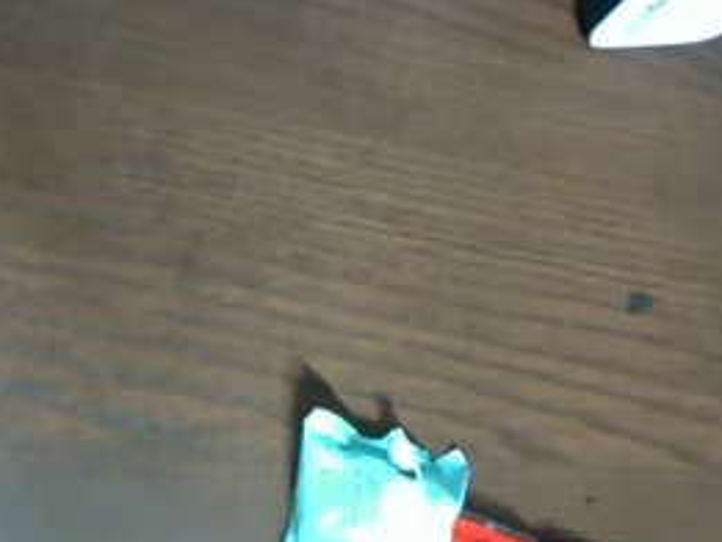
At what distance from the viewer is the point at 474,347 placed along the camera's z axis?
40.6cm

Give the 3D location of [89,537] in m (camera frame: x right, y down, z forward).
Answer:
(-0.104, 0.102, 0.336)

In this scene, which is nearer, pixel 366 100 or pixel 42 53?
pixel 42 53

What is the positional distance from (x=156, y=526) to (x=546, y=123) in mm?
256

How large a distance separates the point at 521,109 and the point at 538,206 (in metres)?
0.047

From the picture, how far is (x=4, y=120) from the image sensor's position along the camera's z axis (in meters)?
0.343

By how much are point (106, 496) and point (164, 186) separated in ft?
0.410

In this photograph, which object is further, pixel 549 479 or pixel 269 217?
pixel 549 479

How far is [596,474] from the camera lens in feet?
1.382

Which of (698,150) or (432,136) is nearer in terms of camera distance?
(432,136)

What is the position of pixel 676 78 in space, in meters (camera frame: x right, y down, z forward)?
(0.160, -0.098, 0.468)

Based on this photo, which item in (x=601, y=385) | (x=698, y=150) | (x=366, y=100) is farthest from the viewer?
(x=698, y=150)

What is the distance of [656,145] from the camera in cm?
45.8

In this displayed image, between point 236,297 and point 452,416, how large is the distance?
109 millimetres

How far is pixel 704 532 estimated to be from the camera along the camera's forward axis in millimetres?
439

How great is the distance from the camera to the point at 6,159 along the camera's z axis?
34.2 cm

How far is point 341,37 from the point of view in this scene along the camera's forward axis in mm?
402

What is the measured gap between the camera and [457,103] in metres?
0.420

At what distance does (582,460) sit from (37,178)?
0.270 m

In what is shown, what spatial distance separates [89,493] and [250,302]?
0.322 feet

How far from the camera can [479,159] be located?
16.54 inches

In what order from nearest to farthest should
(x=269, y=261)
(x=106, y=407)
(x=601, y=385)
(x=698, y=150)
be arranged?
1. (x=106, y=407)
2. (x=269, y=261)
3. (x=601, y=385)
4. (x=698, y=150)

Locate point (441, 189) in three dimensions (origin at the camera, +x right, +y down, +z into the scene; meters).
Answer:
(0.036, -0.037, 0.411)
